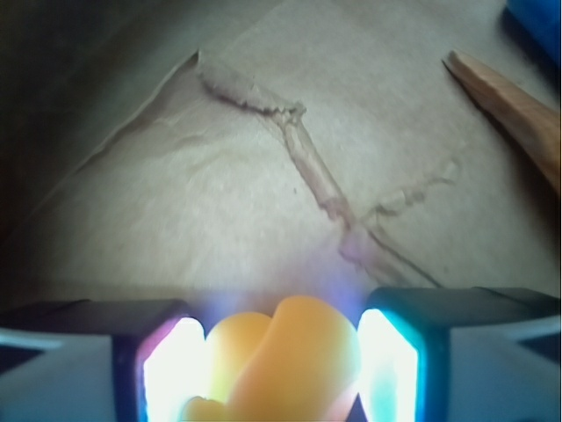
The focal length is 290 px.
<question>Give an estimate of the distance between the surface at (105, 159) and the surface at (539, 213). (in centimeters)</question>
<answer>11 centimeters</answer>
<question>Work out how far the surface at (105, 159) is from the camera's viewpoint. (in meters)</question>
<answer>0.08 meters</answer>
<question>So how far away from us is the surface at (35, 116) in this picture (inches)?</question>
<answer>3 inches</answer>
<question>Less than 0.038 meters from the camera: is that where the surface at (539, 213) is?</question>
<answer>no</answer>
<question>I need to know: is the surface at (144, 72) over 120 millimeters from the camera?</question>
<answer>no</answer>
